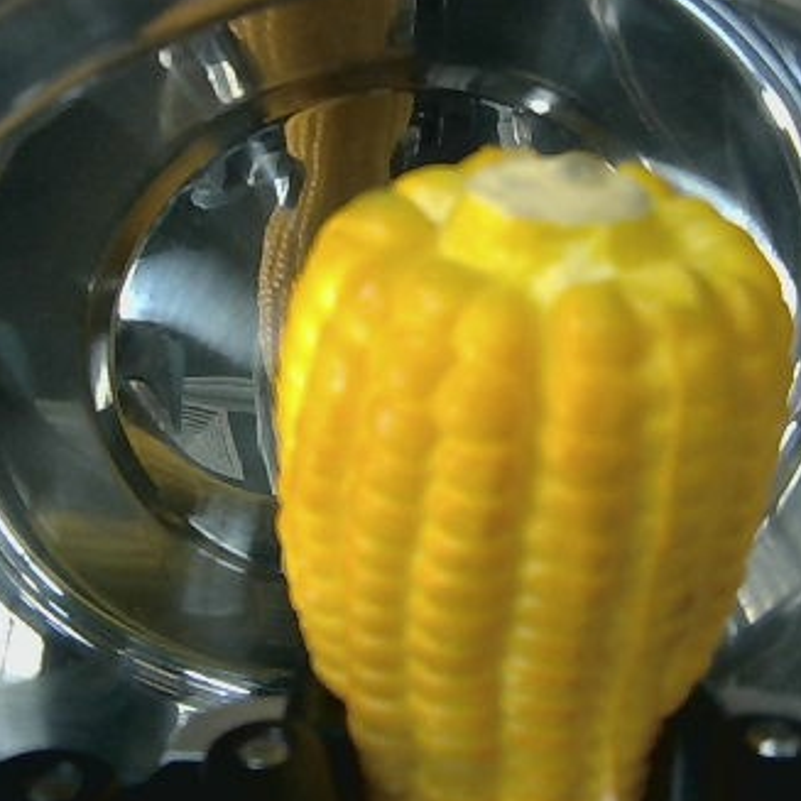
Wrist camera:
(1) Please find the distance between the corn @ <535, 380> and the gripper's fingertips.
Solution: 75 mm
